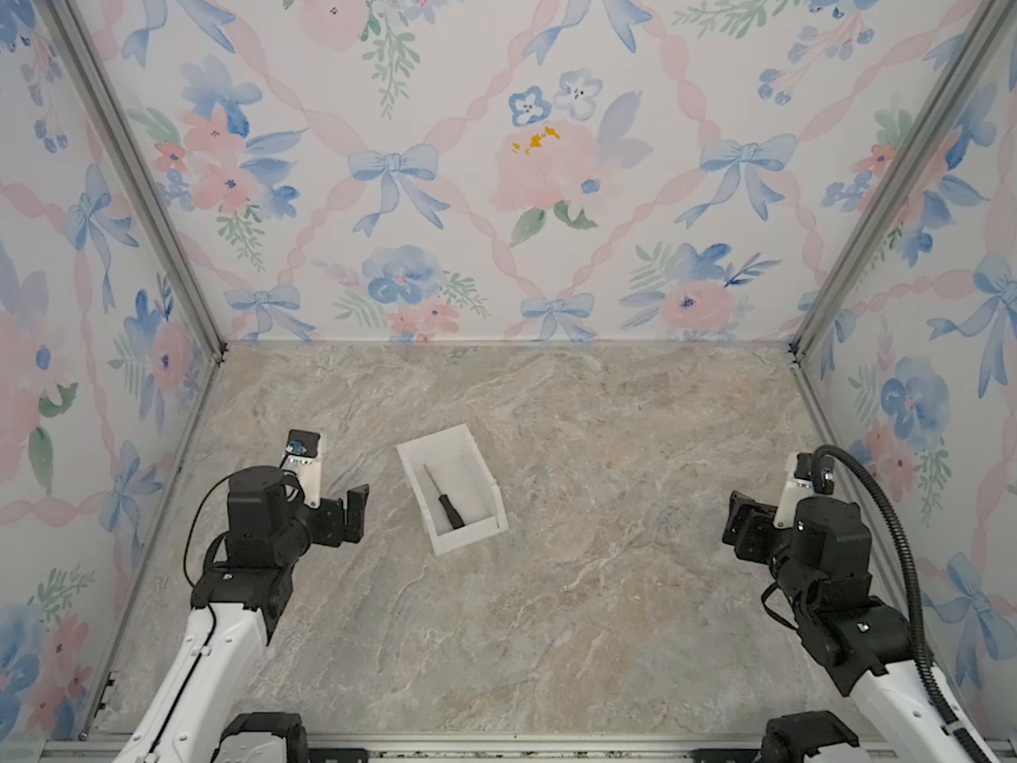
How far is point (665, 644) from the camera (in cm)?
86.9
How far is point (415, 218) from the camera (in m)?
1.047
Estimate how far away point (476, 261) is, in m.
1.113
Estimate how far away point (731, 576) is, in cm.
92.8
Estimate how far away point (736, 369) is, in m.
1.188
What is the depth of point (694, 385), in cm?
116.4
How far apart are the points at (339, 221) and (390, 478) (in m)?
0.448
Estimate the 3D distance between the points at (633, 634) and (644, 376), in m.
0.499
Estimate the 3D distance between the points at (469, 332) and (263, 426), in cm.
43.4
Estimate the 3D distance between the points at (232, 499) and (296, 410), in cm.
52.7
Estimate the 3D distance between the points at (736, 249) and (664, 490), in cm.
45.3
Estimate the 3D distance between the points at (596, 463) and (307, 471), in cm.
51.7
